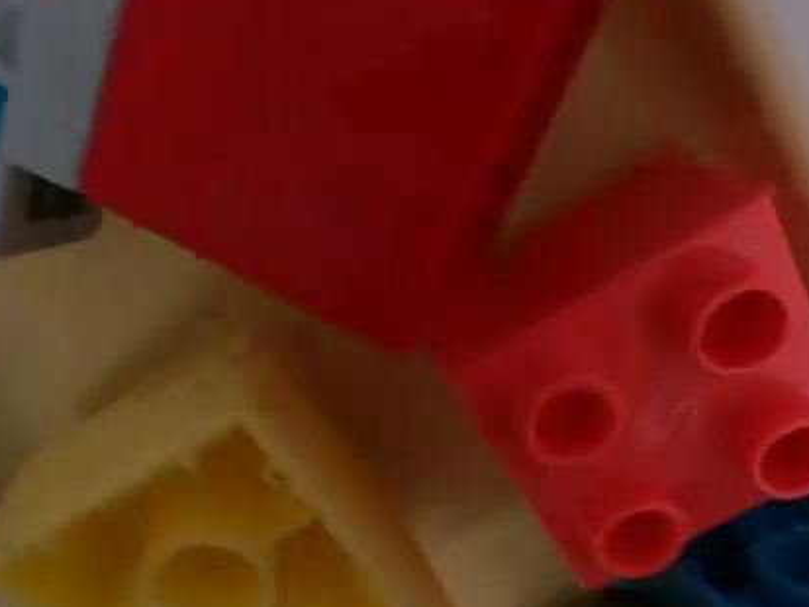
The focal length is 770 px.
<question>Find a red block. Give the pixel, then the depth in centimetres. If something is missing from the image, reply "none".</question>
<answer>[655, 373], 7.2 centimeters</answer>
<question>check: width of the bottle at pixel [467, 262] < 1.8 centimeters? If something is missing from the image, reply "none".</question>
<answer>none</answer>
